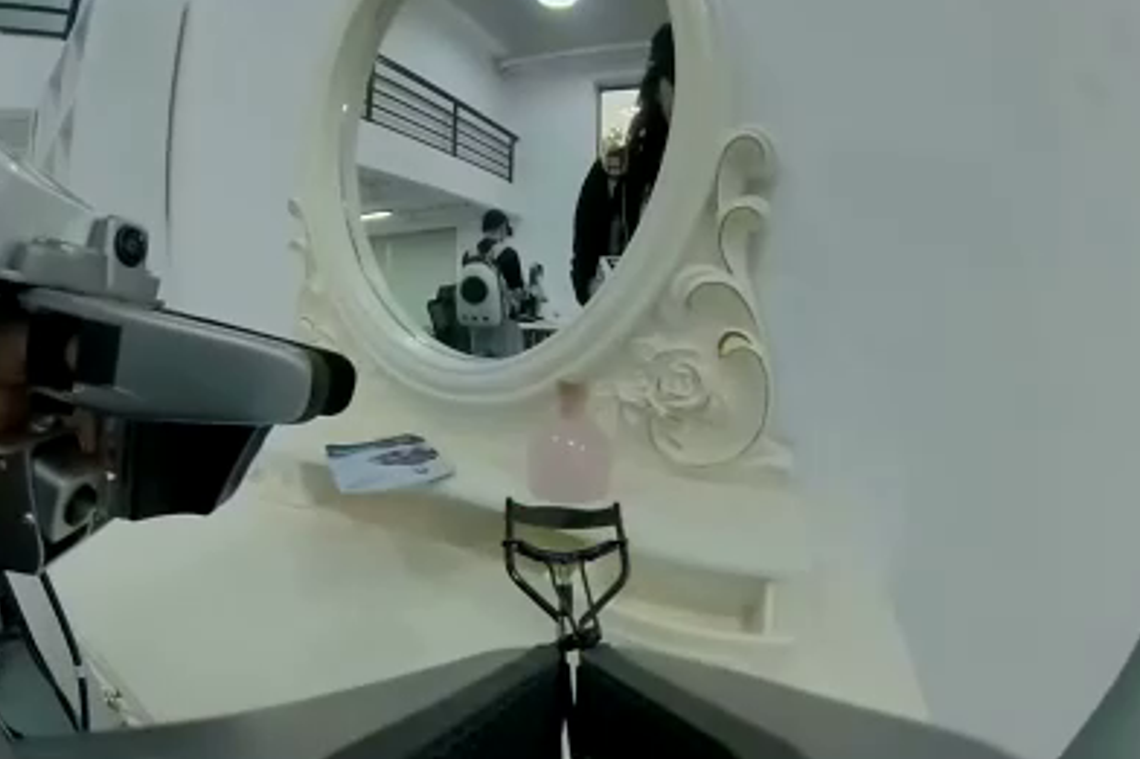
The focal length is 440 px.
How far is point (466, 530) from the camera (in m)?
0.477
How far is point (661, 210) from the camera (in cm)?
37.1
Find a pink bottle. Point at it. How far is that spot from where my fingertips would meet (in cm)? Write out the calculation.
Where the fingertips would meet: at (548, 635), depth ≈ 10.7 cm
Pink bottle: at (568, 455), depth ≈ 37.5 cm
Forward = object depth − fingertip depth = 37.5 − 10.7 = 26.8 cm
Right of the fingertips ≈ 0.1 cm
Down from the fingertips ≈ -3.0 cm
Total distance = √(forward² + right² + down²) = √(26.8² + 0.1² + (-3.0)²) = 27.0 cm
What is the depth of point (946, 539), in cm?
35.4
